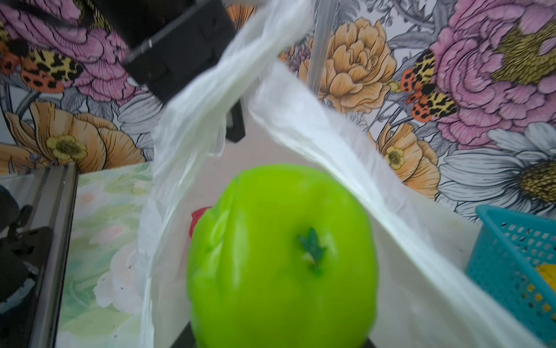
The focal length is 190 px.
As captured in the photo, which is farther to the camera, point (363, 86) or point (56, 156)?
point (363, 86)

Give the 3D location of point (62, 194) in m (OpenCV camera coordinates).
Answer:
(-0.412, 0.017, 0.380)

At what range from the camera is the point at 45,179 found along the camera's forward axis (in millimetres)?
406

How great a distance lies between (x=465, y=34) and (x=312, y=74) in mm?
403

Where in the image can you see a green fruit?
(283, 256)

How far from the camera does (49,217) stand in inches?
13.18

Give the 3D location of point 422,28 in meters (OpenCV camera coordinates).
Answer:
(0.356, -0.346, 0.463)

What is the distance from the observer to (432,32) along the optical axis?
1.476ft

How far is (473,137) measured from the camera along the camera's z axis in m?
0.43

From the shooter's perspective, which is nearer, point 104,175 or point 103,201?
point 103,201

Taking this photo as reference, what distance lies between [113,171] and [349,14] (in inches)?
30.05

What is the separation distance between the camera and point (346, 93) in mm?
655

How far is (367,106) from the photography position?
0.61 metres

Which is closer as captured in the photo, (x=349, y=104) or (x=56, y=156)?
(x=56, y=156)

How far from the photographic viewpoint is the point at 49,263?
273 mm

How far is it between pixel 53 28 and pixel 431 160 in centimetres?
84.5

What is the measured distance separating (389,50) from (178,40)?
2.034 feet

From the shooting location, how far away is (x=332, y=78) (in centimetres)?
68.2
